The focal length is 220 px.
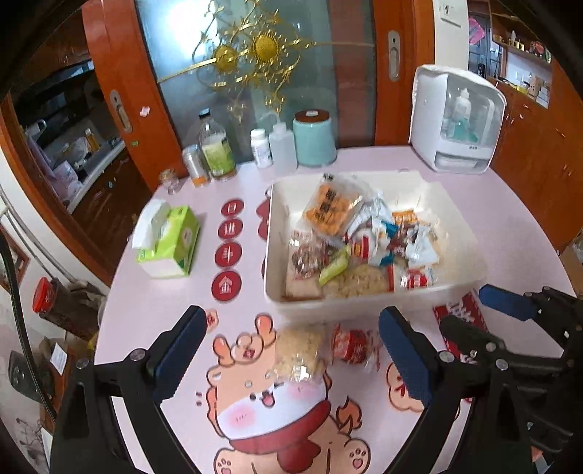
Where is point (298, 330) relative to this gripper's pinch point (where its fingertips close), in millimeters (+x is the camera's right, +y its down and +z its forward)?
(12, 76, 153)

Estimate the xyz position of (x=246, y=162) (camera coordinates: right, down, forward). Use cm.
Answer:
(-13.9, -26.8, 66.4)

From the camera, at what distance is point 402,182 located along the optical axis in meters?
0.390

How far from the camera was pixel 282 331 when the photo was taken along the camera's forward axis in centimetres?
28.6

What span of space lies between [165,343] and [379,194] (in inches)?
16.93

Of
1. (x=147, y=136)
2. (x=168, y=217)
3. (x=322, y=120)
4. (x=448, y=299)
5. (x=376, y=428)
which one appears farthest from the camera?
(x=147, y=136)

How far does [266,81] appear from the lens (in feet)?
1.562

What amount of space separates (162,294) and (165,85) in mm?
546

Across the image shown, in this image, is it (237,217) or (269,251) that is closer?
(269,251)

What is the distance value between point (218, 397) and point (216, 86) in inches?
27.30

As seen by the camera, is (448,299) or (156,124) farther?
(156,124)

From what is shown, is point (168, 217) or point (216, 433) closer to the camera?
point (216, 433)

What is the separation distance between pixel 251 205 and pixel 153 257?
9.66 inches

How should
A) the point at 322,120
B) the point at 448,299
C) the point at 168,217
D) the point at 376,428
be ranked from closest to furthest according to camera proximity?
the point at 376,428
the point at 448,299
the point at 168,217
the point at 322,120

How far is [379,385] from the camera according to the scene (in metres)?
0.241

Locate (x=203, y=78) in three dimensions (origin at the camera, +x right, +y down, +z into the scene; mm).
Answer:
(-234, -455, 444)

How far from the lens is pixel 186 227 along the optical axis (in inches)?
16.03

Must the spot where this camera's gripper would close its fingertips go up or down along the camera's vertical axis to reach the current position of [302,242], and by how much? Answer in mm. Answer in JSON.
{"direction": "up", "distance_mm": 42}

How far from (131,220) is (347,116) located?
1.531m

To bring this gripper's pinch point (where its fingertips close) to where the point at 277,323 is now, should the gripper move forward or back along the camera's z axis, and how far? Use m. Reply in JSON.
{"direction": "forward", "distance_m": 0.188}

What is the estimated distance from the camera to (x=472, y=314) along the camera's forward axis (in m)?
0.270

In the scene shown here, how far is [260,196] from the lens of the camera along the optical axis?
1.694 ft

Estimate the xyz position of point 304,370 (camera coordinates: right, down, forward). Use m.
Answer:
(0.017, 0.154, 0.250)

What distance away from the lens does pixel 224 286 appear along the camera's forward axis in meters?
0.371

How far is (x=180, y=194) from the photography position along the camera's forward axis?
582 mm

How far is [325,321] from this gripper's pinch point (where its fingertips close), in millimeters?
188

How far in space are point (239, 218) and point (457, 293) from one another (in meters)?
0.436
